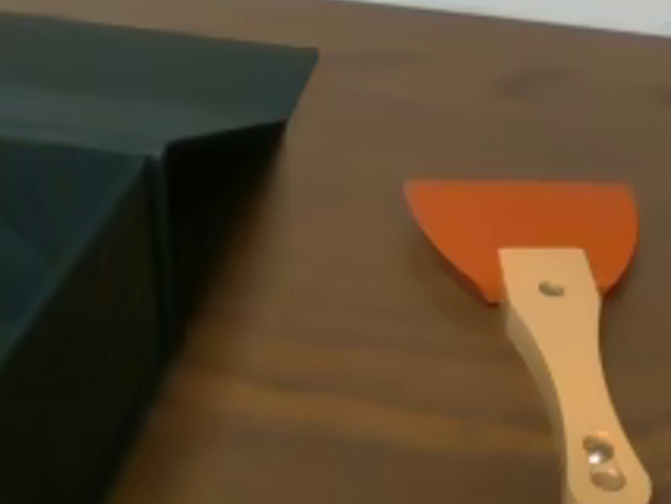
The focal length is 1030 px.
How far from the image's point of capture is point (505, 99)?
1.676 ft

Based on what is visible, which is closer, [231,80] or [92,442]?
[92,442]

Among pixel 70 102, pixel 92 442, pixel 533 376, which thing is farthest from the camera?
pixel 70 102

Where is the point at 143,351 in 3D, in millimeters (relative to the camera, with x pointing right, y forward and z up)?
(-58, 335, -30)

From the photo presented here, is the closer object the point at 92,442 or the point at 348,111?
the point at 92,442

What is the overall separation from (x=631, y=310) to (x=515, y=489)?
101mm

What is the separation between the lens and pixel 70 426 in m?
0.282

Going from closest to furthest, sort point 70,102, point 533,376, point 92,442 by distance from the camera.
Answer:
point 92,442
point 533,376
point 70,102

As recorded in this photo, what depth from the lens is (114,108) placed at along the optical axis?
0.484 meters

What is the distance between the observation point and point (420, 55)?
1.797 feet

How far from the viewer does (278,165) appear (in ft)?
1.502

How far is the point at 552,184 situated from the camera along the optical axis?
43.2cm

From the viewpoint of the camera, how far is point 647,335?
1.216ft

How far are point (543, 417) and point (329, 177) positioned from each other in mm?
160

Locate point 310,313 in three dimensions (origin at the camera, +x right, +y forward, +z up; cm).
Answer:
(-0.8, 38.0, -2.2)

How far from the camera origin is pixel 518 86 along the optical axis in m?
0.524

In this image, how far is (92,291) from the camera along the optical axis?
0.285m

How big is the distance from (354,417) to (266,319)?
0.187ft

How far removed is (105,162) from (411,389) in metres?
0.123

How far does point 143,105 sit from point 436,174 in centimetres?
14.1

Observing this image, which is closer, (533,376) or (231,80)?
(533,376)

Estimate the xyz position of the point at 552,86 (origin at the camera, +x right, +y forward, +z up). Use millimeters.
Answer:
(115, 525, 87)

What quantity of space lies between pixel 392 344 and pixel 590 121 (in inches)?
7.62
